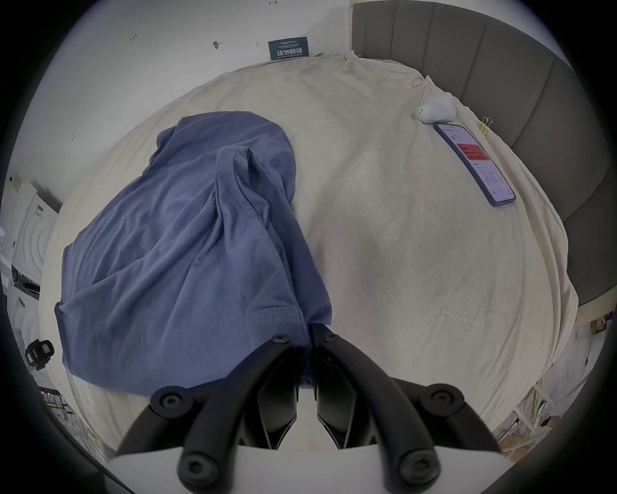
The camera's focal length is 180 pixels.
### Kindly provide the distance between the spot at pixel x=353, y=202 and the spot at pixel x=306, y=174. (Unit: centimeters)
5.6 cm

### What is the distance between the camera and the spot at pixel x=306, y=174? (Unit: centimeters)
17.6 cm

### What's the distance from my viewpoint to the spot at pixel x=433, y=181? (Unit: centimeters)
16.5 cm

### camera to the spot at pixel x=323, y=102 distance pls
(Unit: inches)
9.5 in

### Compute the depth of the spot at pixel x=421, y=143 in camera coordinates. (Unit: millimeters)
189 mm

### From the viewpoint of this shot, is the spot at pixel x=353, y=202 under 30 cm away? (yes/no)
yes

